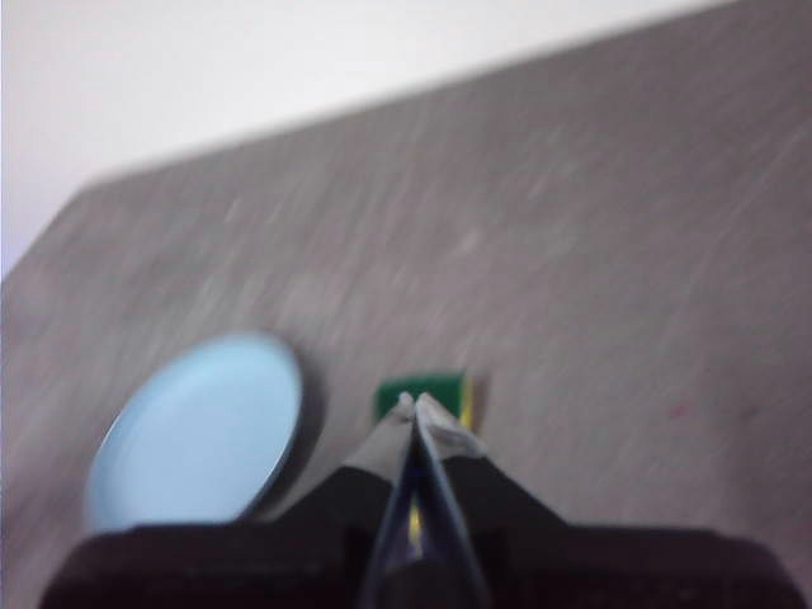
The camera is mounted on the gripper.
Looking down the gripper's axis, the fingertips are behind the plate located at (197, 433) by 30.7 cm.
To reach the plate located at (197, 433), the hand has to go left.
